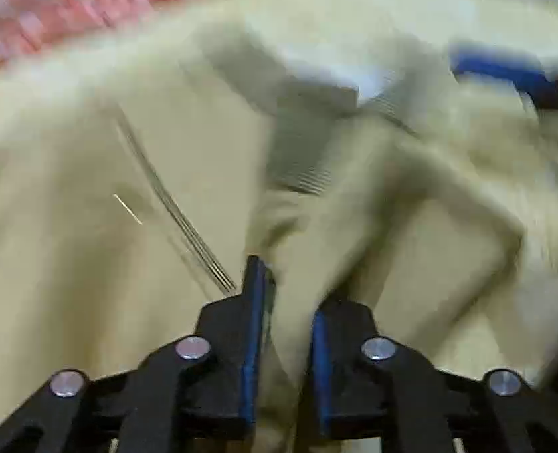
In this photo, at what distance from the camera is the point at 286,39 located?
287mm

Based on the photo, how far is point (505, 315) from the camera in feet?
0.486

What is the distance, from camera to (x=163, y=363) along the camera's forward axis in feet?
0.255

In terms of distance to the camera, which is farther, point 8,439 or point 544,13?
point 544,13

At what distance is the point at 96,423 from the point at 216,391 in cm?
2.5

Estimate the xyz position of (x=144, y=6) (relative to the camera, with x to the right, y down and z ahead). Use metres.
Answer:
(-0.139, -0.220, 0.359)

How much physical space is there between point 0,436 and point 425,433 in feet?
0.240

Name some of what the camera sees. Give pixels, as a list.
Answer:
- pale khaki pants [87,202]

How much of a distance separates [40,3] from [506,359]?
47.1 centimetres

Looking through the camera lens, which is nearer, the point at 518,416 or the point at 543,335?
the point at 518,416

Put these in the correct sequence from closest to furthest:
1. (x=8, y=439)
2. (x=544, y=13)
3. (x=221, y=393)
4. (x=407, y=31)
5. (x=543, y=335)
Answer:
(x=8, y=439), (x=221, y=393), (x=543, y=335), (x=407, y=31), (x=544, y=13)

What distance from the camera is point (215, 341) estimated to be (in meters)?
0.089

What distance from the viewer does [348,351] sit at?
3.42 inches

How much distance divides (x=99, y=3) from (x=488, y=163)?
0.391m

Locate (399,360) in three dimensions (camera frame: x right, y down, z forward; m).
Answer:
(0.024, 0.028, 0.077)

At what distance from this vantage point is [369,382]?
0.077 meters

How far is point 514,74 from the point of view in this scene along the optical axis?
0.590 feet

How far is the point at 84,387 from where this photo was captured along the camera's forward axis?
0.228 feet
